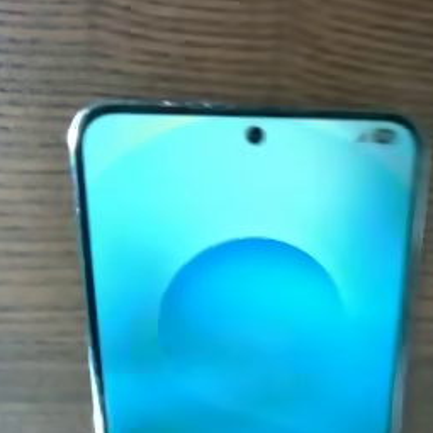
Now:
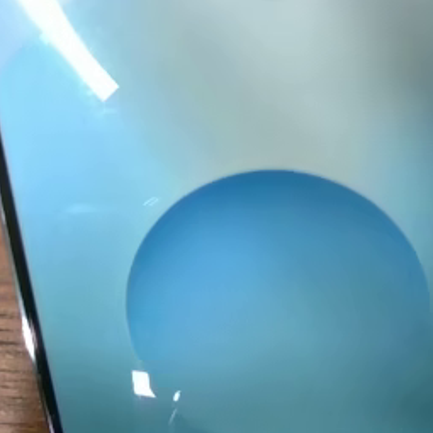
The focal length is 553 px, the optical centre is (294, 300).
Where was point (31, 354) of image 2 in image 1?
[87, 354]
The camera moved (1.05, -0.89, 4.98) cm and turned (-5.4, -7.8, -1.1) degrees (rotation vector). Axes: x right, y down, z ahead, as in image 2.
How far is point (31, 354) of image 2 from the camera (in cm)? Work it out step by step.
Same point in image 1: (87, 354)
Lens distortion: small
With the camera's turn undone = (87, 354) rotated by (5.4, 7.8, 1.1) degrees = (169, 297)
Disparity in x = 169 − 31 = 138 px
Pixels from centre = 169 − 294 = -125 px
Depth = (focal length × move right − pixels from centre × move ahead) ÷ disparity = (553 × 1.05 − (-125) × 4.98) ÷ 138 = (580.65 − (-622.5)) ÷ 138 = 1203.15 ÷ 138 = 8.7 cm
